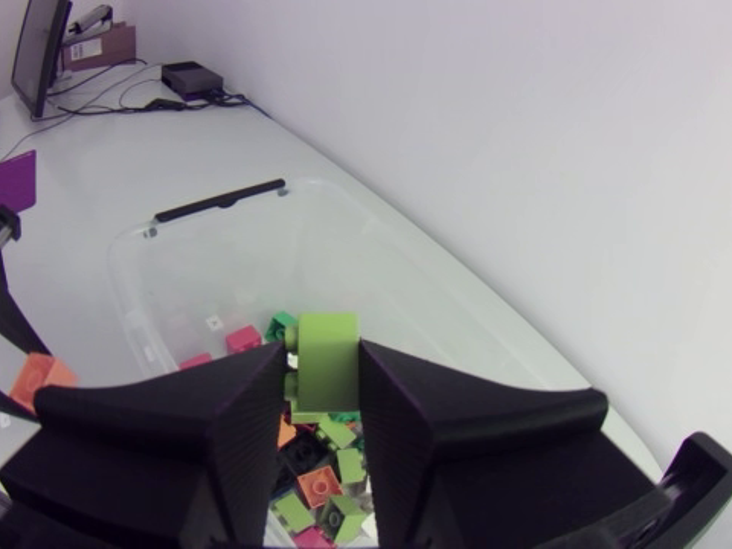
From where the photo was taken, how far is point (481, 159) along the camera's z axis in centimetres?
48.1

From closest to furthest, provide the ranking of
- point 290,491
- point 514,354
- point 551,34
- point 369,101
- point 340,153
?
point 514,354 → point 290,491 → point 551,34 → point 369,101 → point 340,153

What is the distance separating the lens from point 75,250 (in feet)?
1.153

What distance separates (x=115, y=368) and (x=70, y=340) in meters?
0.070

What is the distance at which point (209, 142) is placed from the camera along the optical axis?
2.025 ft

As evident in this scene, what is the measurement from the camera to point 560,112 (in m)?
0.369

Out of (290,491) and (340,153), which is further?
(340,153)

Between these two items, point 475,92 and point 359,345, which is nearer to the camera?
point 359,345

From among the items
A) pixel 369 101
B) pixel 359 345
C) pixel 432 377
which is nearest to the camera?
pixel 432 377

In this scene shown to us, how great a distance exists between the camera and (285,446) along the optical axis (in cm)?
26.5

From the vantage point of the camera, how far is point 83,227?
381 mm

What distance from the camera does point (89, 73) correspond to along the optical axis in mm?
809

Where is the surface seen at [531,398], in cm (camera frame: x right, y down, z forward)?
(2.6, 1.9, 4.7)

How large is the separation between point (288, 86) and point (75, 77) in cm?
93.3

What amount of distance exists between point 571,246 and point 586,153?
132 mm

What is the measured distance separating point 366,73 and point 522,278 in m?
0.437

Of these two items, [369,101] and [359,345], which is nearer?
[359,345]

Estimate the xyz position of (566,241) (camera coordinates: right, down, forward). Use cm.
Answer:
(28.8, -4.2, 43.5)

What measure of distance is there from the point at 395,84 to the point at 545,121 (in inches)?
10.19

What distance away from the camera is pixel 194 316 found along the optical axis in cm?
28.8

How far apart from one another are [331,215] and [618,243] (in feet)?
1.262

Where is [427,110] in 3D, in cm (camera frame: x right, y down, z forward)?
(10.4, -25.9, 50.5)

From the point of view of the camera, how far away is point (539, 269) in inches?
18.90
